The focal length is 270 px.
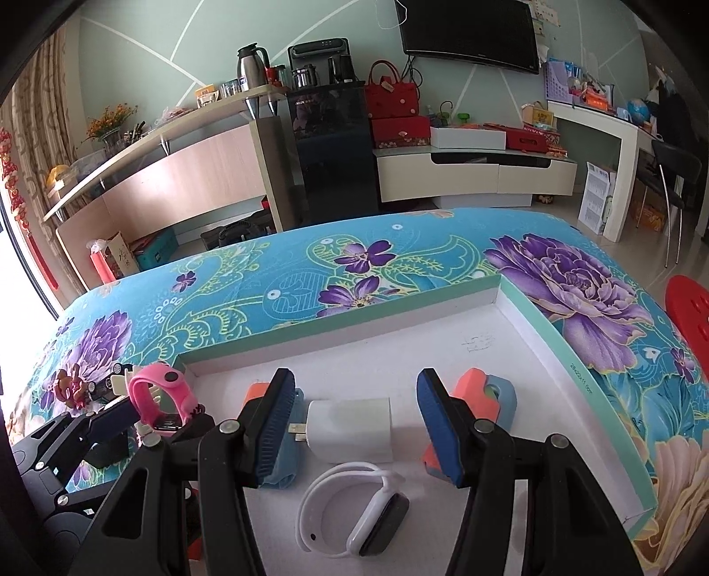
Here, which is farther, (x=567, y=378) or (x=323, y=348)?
(x=323, y=348)

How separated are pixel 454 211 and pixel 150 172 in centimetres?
156.0

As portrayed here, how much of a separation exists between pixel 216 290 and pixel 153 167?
139.4 cm

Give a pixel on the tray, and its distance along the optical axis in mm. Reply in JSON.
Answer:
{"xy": [576, 372], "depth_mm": 133}

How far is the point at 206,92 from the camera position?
3.134 feet

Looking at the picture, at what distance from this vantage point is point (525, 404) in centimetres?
14.8

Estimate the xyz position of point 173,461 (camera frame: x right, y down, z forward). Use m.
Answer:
(-0.056, 0.049, 0.061)

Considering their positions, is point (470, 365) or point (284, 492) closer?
point (284, 492)

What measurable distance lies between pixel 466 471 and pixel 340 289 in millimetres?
223

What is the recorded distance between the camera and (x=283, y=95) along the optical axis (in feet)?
2.799

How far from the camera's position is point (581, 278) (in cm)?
22.3

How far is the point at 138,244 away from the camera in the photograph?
126.3 centimetres

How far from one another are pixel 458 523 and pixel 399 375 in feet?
0.361

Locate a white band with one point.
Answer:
(381, 523)

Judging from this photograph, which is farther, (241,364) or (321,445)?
(241,364)

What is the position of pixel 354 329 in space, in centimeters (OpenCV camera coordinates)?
(0.1, 2.0, 21.2)

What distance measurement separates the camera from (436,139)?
1.114 meters

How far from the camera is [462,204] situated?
4.306ft

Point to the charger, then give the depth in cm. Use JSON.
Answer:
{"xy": [355, 428], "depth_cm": 12.2}

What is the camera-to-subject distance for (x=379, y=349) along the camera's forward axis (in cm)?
20.8
